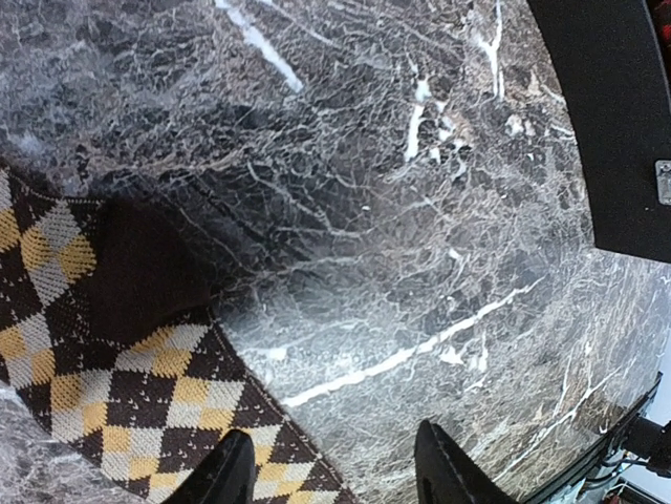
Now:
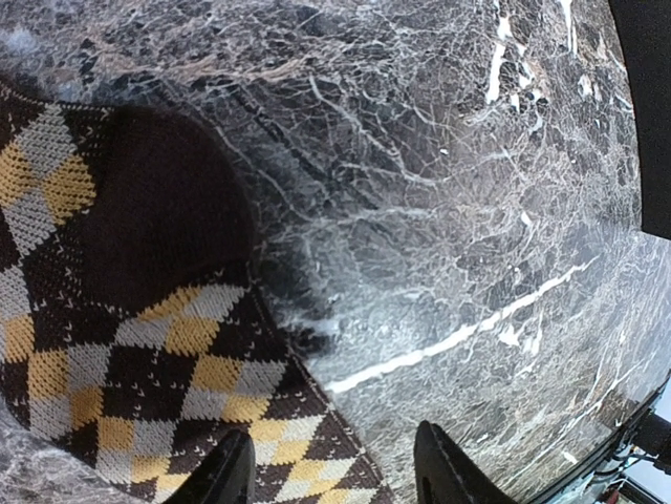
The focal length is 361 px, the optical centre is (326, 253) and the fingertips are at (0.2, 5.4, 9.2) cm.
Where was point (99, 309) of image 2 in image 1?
[102, 343]
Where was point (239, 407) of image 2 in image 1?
[210, 418]
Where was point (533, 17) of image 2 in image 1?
[454, 72]
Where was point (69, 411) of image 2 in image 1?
[81, 420]
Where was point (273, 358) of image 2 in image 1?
[233, 378]
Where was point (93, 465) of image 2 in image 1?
[99, 465]
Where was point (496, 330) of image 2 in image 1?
[435, 351]
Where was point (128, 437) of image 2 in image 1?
[126, 441]
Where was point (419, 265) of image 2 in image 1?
[351, 301]
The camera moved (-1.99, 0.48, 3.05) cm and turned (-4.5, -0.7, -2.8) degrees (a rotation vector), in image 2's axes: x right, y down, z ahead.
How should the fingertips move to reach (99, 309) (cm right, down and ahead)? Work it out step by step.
In image 1: (102, 343)
Lens distortion: too large to triangulate
Depth by eye: about 7.7 cm
Right of the camera: about -5.6 cm
Down from the camera: about 1.4 cm
From the fingertips = (right, down, depth) - fingertips = (-5.6, 1.4, 7.7) - (0.2, 5.4, 9.2) = (-5.8, -4.0, -1.5) cm
Between the fingers? no
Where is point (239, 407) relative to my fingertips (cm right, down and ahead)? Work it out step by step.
In image 1: (210, 418)
Lens distortion: too large to triangulate
Depth by eye: about 10.0 cm
Right of the camera: about -2.6 cm
Down from the camera: about 4.6 cm
From the fingertips = (right, down, depth) - fingertips = (-2.6, 4.6, 10.0) - (0.2, 5.4, 9.2) = (-2.8, -0.8, 0.8) cm
Between the fingers? maybe
